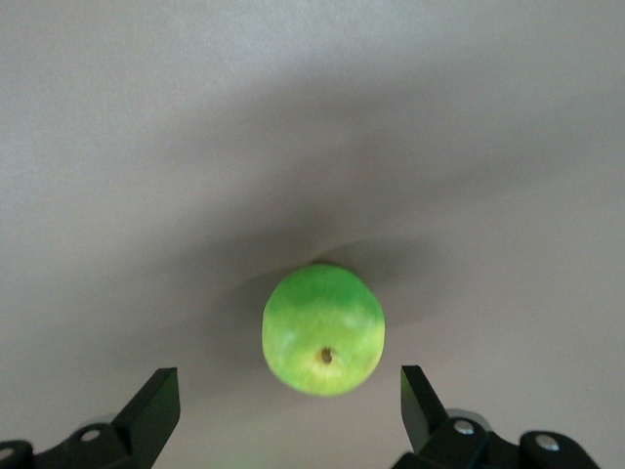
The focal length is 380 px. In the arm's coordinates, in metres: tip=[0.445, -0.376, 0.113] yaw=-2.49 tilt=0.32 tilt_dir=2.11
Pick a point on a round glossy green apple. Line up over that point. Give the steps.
Round glossy green apple: pixel (322, 318)
Where the gripper would land: (303, 249)
Error right in the picture: about 0.014 m
Error up in the picture: about -0.015 m
Picture right, in the arm's axes = (cos(yaw), sin(yaw)) = (cos(-2.49), sin(-2.49)) = (-0.795, -0.606)
Picture up, in the arm's axes = (-sin(yaw), cos(yaw)) = (0.606, -0.795)
Move = error right * picture right + error up * picture up = 0.014 * (-0.795, -0.606) + (-0.015) * (0.606, -0.795) = (-0.020, 0.003) m
New position = tip + move = (0.445, -0.376) + (-0.020, 0.003) = (0.425, -0.373) m
Length of the move = sqrt((-0.020)^2 + 0.003^2) = 0.02022 m
Lined up before moving (within 0.02 m)? 0.02022 >= 0.02, so no
